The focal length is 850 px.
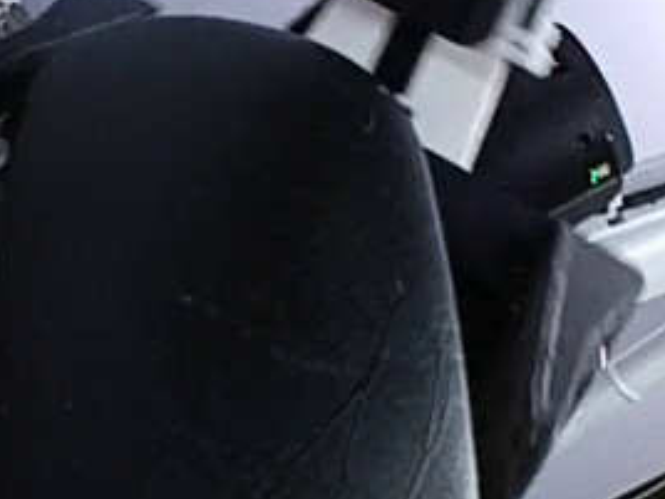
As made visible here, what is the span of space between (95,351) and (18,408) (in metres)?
0.010

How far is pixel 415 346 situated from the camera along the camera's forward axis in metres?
0.100

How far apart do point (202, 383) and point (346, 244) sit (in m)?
0.025

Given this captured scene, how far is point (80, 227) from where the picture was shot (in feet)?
0.314

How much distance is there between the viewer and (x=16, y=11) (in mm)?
616

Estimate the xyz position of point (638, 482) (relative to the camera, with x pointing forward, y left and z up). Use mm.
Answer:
(778, -301, -227)

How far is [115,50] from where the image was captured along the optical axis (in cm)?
11.2

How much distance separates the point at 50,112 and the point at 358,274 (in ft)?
0.147

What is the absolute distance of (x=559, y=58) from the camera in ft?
0.843

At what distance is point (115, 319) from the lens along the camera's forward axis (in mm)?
90

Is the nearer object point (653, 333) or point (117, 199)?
point (117, 199)

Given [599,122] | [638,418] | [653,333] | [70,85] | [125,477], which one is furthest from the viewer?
[638,418]

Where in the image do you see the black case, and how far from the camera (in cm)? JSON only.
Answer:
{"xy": [227, 405], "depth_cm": 8.7}

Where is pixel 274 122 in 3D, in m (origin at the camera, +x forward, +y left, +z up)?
(0.108, 0.007, 0.016)

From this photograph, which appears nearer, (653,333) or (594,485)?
(653,333)

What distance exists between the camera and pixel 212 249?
96 millimetres

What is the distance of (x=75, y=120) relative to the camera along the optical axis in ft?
0.341
